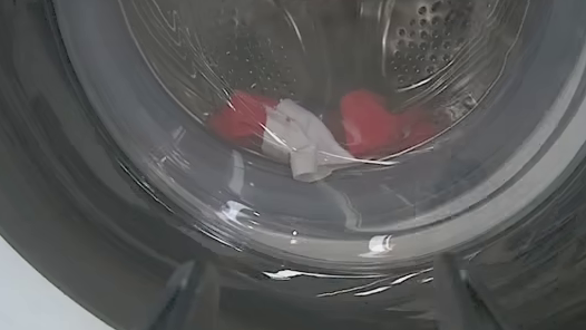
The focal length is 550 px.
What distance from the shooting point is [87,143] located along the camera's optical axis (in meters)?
0.342

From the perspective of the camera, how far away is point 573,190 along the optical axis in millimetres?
317

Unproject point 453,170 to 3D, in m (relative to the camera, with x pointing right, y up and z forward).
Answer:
(0.112, -0.004, 0.371)

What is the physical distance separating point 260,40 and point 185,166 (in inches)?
4.01

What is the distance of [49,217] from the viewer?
0.344 m

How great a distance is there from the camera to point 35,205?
13.37 inches

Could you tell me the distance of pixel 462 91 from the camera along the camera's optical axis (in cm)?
36.8

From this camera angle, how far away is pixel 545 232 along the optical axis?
0.332 m

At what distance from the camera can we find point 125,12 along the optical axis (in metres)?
0.342

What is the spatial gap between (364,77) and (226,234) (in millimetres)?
149

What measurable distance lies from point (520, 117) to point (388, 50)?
0.102 meters

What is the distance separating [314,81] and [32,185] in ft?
0.652

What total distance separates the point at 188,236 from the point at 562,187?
241mm

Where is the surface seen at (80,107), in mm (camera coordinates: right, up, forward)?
(-128, 35, 341)

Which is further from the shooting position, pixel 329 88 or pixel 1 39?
pixel 329 88

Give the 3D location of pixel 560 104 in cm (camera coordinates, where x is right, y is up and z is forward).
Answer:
(16.2, 3.7, 31.7)

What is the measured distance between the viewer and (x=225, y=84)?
0.397 meters

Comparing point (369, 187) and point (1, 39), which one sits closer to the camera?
point (1, 39)

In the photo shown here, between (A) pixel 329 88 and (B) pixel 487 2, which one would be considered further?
(A) pixel 329 88

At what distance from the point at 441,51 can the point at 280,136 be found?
0.461 ft

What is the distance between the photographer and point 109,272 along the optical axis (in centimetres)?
36.1
